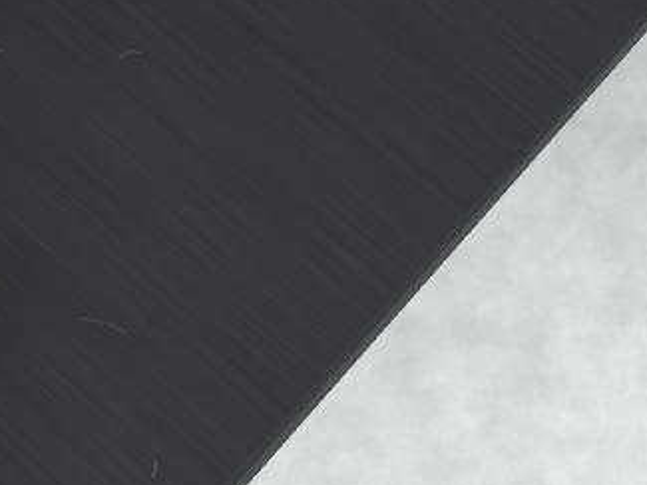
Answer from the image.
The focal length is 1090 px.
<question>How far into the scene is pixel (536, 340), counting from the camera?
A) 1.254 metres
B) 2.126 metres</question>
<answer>A</answer>
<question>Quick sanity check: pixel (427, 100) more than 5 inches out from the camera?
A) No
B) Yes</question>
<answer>B</answer>
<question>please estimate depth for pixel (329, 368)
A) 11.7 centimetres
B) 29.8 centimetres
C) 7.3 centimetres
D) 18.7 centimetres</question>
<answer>B</answer>
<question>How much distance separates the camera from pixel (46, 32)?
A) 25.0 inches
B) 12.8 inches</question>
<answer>B</answer>
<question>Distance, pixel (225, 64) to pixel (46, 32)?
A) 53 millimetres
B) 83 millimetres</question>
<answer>A</answer>
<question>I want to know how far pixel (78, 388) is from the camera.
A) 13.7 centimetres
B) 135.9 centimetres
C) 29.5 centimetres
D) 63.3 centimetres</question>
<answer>C</answer>
